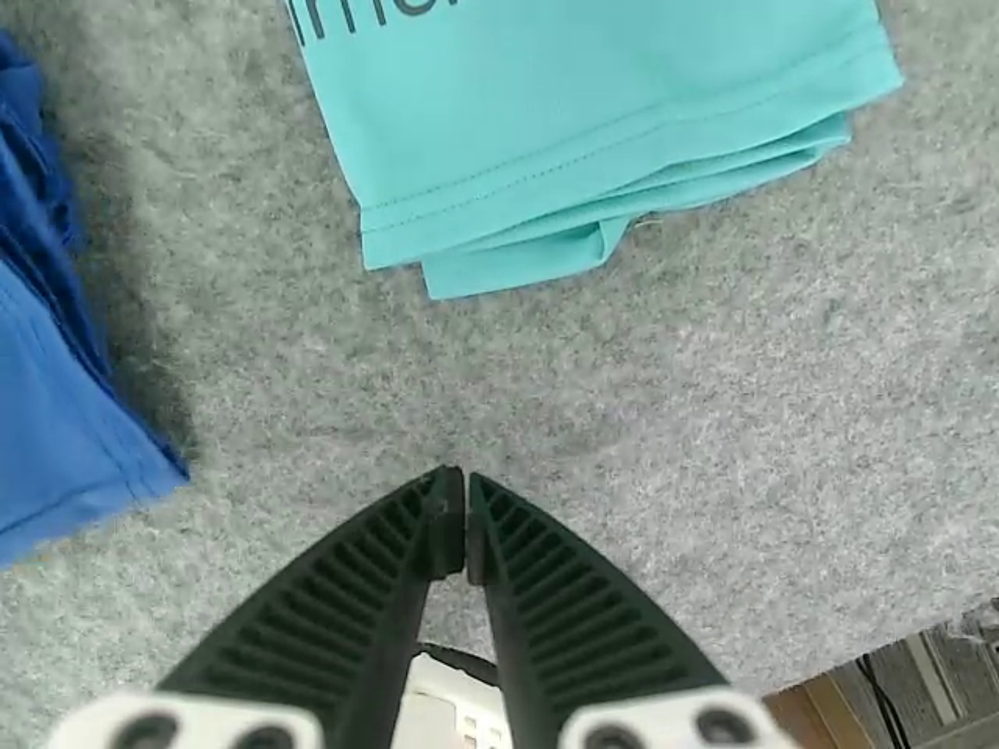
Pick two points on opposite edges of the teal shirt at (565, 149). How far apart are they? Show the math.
Real span ≈ 13.7 cm
Endpoints: (334, 149), (829, 149)
Span in the image = 829 − 334 = 495 px
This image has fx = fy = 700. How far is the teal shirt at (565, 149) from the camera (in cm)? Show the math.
Depth = focal length × real span / span in the image = 700 × 13.7 / 495 = 19.4 cm
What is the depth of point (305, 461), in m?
0.248
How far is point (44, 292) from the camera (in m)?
0.208
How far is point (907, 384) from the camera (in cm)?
24.2
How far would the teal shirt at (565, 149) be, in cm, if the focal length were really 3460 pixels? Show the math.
Depth = focal length × real span / span in the image = 3460 × 13.7 / 495 = 95.8 cm
